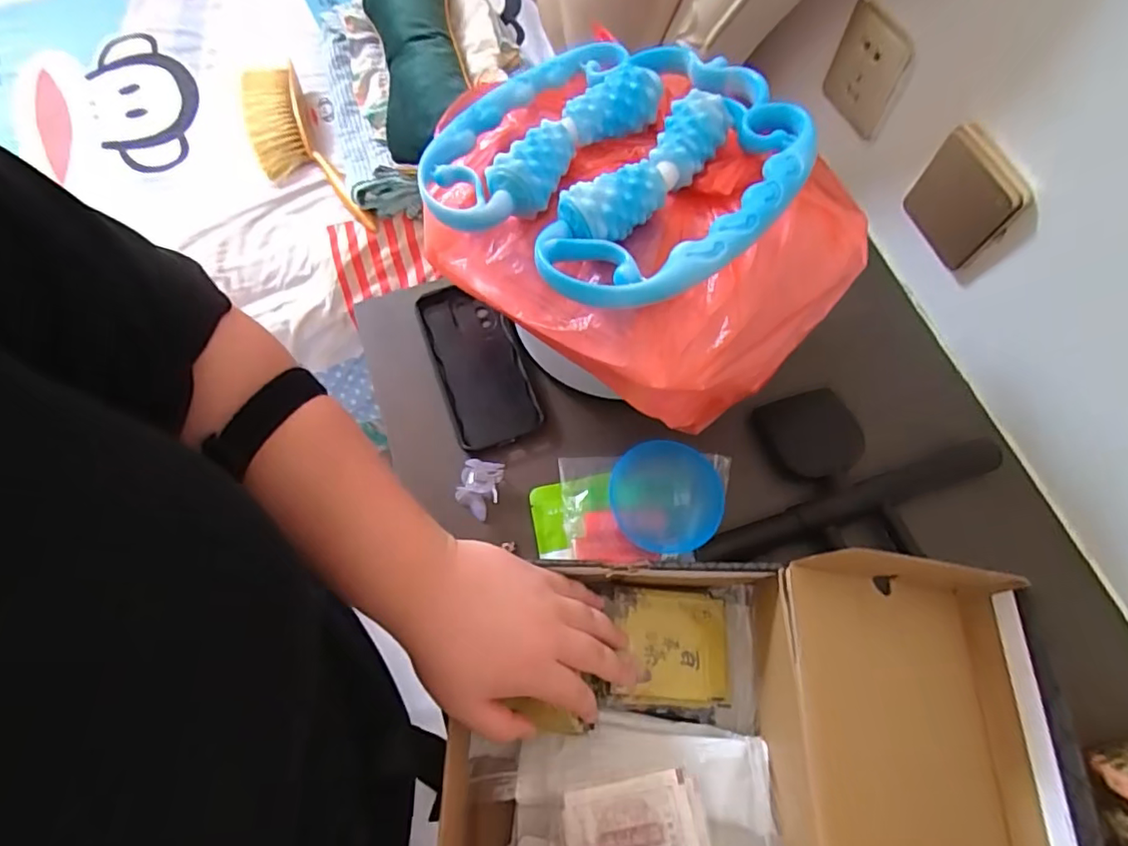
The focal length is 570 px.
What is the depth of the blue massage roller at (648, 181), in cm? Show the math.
Edge pixels: (420, 163), (814, 163)
Physical size parallel to the image plane ≈ 25.8 cm
Size in the image = 814 − 420 = 394 px
Distance = focal length × physical size ÷ size in the image = 570 × 25.8 ÷ 394 = 37.3 cm
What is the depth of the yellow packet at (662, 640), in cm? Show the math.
Edge pixels: (669, 589), (669, 707)
Physical size parallel to the image plane ≈ 8.0 cm
Size in the image = 707 − 589 = 118 px
Distance = focal length × physical size ÷ size in the image = 570 × 8.0 ÷ 118 = 38.6 cm
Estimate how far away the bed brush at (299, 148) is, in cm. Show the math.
Edge pixels: (279, 66), (367, 230)
Physical size parallel to the image plane ≈ 28.0 cm
Size in the image = √((367 − 279)² + (230 − 66)²) = 186 px
Distance = focal length × physical size ÷ size in the image = 570 × 28.0 ÷ 186 = 85.8 cm
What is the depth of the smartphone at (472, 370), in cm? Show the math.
Edge pixels: (451, 286), (504, 445)
Physical size parallel to the image plane ≈ 15.3 cm
Size in the image = √((504 − 451)² + (445 − 286)²) = 168 px
Distance = focal length × physical size ÷ size in the image = 570 × 15.3 ÷ 168 = 51.9 cm
